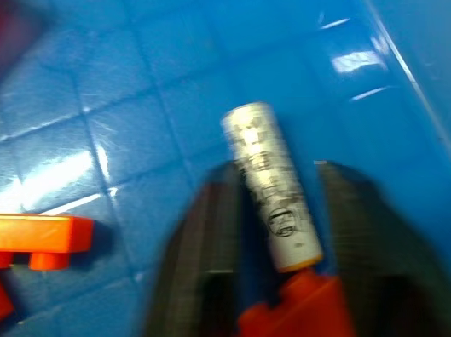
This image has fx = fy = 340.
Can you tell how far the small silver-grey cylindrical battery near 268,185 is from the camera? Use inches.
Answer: The camera is 3.8 inches from the small silver-grey cylindrical battery near 268,185.
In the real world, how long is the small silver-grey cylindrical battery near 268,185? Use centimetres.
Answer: close to 5.1 centimetres
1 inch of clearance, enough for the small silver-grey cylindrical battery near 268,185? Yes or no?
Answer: Yes
